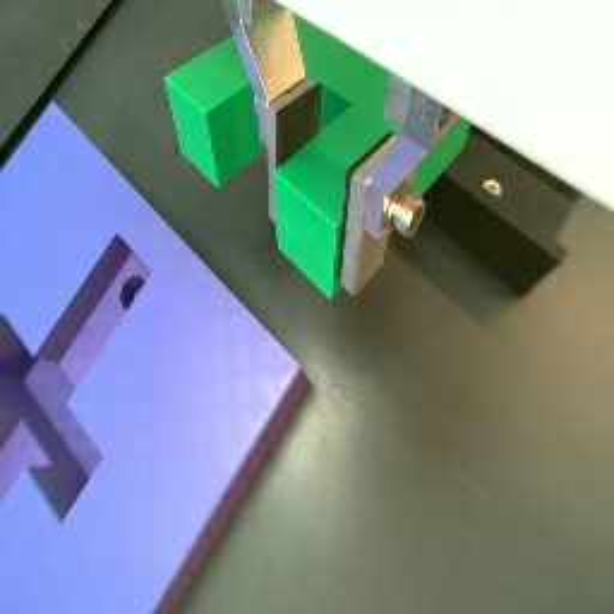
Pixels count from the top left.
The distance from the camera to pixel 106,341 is 221mm.
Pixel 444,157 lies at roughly 177mm from the camera.
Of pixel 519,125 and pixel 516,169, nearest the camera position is pixel 519,125.
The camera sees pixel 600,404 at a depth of 225mm.
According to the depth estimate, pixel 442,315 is 250mm from the camera.
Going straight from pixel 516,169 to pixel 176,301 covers 234mm.
